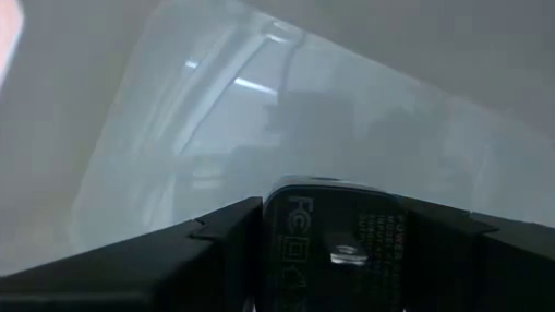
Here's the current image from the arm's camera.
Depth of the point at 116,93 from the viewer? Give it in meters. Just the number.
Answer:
0.145
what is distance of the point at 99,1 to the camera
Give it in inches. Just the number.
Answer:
5.6
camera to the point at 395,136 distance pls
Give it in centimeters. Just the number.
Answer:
13.9
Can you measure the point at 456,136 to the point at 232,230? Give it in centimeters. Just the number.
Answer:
10.7
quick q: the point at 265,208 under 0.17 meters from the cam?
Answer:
Yes.
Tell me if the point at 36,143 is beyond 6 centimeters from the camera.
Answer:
Yes.
